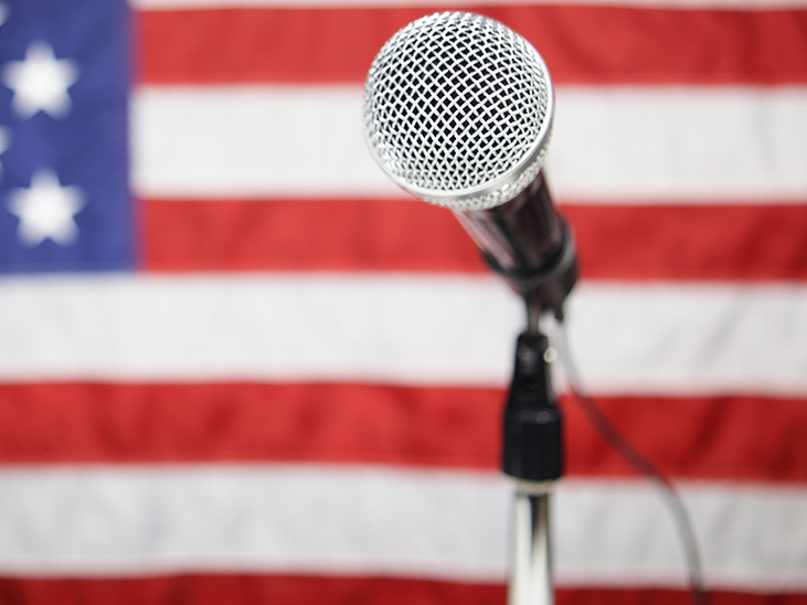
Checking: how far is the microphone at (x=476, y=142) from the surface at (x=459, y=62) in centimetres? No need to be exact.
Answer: 2 centimeters
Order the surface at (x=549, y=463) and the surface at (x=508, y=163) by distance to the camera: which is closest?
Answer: the surface at (x=508, y=163)
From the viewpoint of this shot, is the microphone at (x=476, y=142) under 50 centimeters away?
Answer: yes
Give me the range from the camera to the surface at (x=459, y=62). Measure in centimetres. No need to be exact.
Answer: 23 centimeters
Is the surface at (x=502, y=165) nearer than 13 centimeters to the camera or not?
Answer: no
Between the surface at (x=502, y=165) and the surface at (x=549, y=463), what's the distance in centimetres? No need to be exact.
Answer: 12 centimeters
